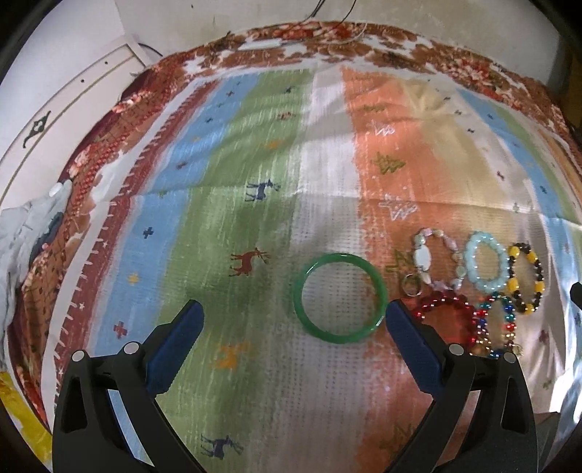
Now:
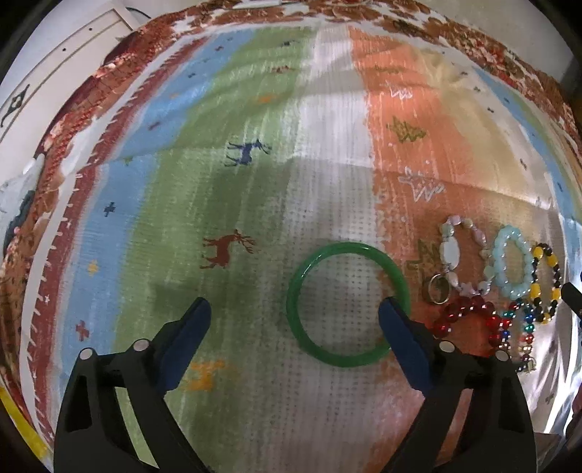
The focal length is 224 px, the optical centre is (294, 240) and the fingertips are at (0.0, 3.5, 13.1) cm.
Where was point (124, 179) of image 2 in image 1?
[159, 209]
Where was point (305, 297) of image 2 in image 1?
[307, 293]
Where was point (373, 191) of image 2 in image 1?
[357, 215]
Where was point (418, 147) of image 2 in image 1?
[397, 176]
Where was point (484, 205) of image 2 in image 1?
[456, 217]
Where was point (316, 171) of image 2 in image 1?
[314, 203]
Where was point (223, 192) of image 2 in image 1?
[245, 220]
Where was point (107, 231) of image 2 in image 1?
[147, 250]
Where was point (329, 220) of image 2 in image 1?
[324, 239]
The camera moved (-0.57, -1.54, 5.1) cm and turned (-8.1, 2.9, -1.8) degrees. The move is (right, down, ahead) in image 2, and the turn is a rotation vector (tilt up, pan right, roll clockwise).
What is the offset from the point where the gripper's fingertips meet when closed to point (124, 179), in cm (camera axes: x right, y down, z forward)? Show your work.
Match in image 1: (159, 209)
Lens distortion: too large to triangulate
Depth ≈ 16.6 cm
Right of the camera ≈ -16.6 cm
Down from the camera ≈ -5.9 cm
From the fingertips = (right, down, depth) - fingertips = (-16.6, -5.9, 16.6) - (0.0, 3.5, 13.1) = (-16.6, -9.4, 3.5) cm
Between the fingers? no
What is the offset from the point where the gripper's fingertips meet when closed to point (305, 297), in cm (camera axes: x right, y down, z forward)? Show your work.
Match in image 1: (307, 293)
Lens distortion: small
Without the rotation = (307, 293) rotated by (8.1, -2.9, 1.8) degrees = (294, 261)
Disparity in y = 261 - 297 = -36 px
Pixels from centre = 261 - 240 = 21 px
Depth = (focal length × move down - pixels from centre × move ahead) / disparity = (224 × (-1.54) - 21 × 5.1) / (-36) = (-344.96 - 107.1) / (-36) = -452.06 / (-36) = 12.6 cm
Right of the camera = (x - centre x) × depth / focal length = (305 - 294) × 12.6 / 224 = 0.6 cm
Down from the camera = (y - centre y) × depth / focal length = (297 - 240) × 12.6 / 224 = 3.2 cm
From the fingertips = (right, down, depth) - fingertips = (0.6, 3.2, 12.6) - (0.0, 3.5, 13.1) = (0.6, -0.3, -0.5) cm
Between the fingers? yes
